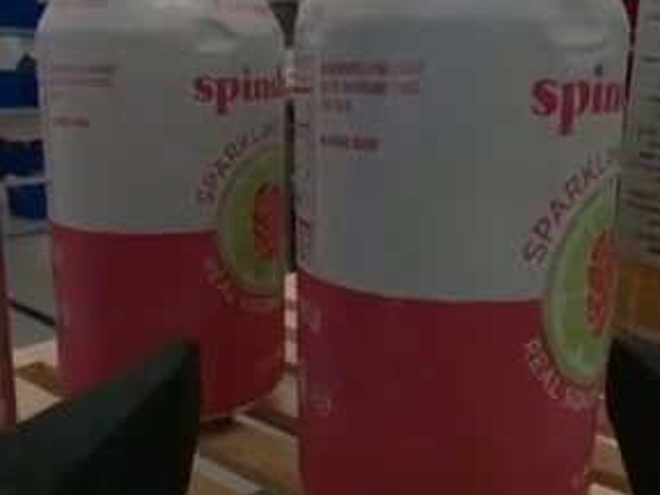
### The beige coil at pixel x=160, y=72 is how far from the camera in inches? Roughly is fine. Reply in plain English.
This photo doesn't show any beige coil.

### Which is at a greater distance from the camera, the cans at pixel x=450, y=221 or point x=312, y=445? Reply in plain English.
Of the cans at pixel x=450, y=221 and point x=312, y=445, the one sitting further away is point x=312, y=445.

